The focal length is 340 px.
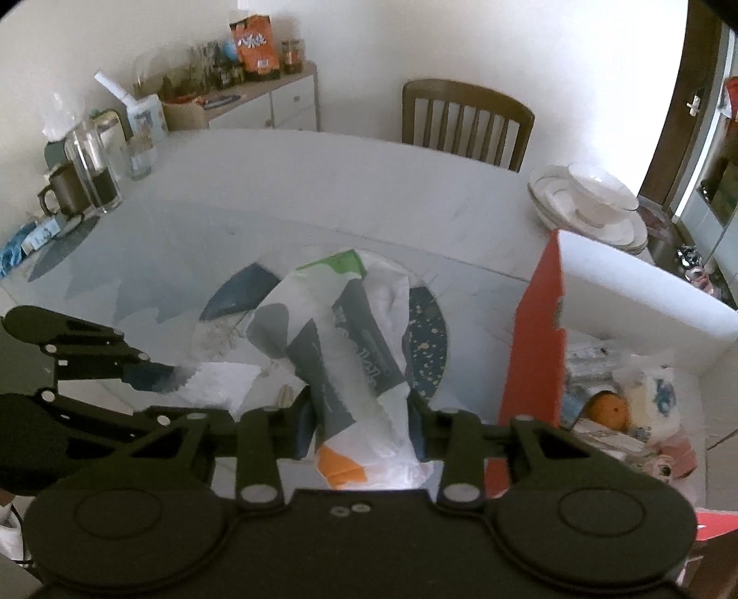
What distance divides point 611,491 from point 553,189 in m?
0.500

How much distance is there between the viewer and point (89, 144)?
1.297 feet

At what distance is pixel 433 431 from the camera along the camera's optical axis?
3.85 inches

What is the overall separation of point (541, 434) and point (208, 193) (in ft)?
1.825

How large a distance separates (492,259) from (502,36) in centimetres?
94.6

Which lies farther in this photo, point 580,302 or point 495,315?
point 495,315

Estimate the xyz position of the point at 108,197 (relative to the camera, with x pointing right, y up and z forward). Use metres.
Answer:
(-0.461, 0.214, 0.473)

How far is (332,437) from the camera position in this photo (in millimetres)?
109

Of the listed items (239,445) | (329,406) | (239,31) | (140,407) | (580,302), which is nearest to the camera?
(239,445)

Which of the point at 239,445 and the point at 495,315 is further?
the point at 495,315

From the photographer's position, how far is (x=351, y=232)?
41.4 cm

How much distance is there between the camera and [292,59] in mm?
984

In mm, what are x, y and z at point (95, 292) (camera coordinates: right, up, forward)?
(-354, 29, 354)

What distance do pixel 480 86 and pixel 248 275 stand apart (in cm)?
102.7

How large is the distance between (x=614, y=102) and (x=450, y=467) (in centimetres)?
128.7

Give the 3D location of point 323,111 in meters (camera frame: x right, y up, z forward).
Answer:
(-0.157, 0.819, 1.204)

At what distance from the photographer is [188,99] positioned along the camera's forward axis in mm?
809

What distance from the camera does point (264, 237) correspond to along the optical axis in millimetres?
410

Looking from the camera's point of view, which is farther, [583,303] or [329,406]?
[583,303]

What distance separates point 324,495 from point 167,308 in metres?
0.351

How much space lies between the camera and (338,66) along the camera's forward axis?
1.037 m

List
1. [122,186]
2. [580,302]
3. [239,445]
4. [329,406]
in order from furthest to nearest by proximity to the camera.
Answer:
[122,186] → [580,302] → [329,406] → [239,445]

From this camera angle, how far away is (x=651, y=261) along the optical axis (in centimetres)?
39.9
